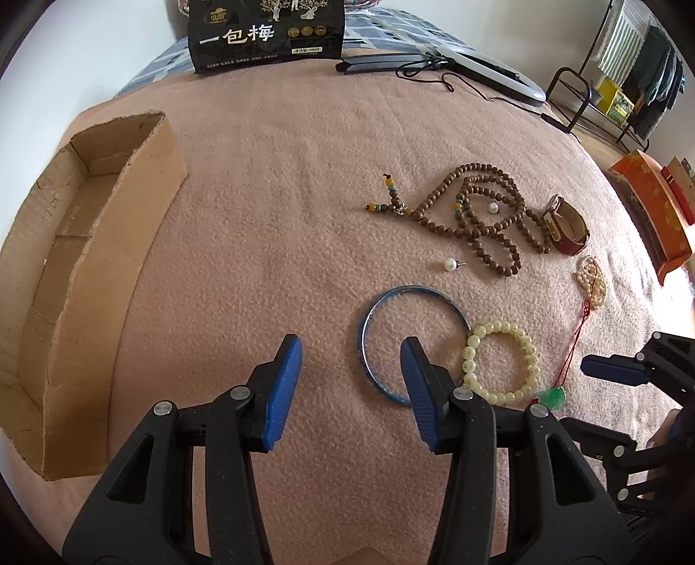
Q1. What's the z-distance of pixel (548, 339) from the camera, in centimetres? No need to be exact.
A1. The depth is 15 cm.

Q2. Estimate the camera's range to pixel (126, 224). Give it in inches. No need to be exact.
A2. Approximately 5 in.

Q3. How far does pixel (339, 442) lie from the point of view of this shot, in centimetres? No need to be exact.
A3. It's 12 cm away.

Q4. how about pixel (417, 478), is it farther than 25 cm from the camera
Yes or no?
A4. no

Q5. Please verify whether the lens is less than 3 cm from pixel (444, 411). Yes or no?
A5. no

